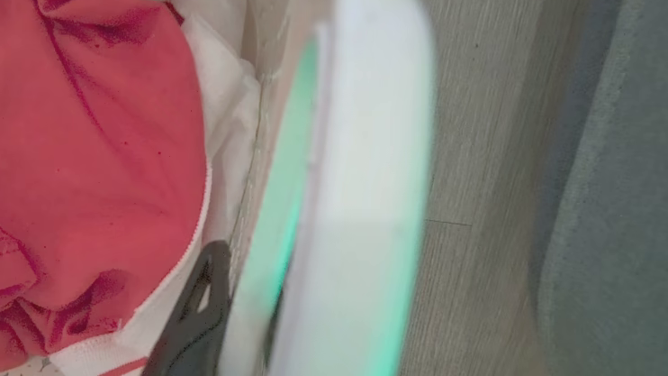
Q: Tell me how far into the scene pixel [611, 66] sits, measured from the camera.
Options: 20.0 centimetres | 42.6 centimetres
A: 20.0 centimetres
Q: Give me the range from the camera to pixel [39, 318].
Options: 16.0 centimetres | 31.2 centimetres
A: 16.0 centimetres
Q: Depth-wise, pixel [12, 189] or pixel [588, 252]: which comes first?
Options: pixel [588, 252] | pixel [12, 189]
A: pixel [12, 189]
Q: What's the range from the camera to pixel [480, 20]?
Options: 19.7 centimetres | 31.0 centimetres
A: 31.0 centimetres
Q: I need to know which is nearer the camera, pixel [547, 85] or pixel [215, 105].
Options: pixel [215, 105] | pixel [547, 85]
A: pixel [215, 105]
Q: Please give distance of pixel [39, 318] from pixel [12, 189].
Options: 2.9 centimetres | 5.4 centimetres
A: 5.4 centimetres
Q: Length of the straight line joining pixel [547, 85] and pixel [215, 105]?
Options: 16.6 centimetres | 24.4 centimetres
A: 24.4 centimetres
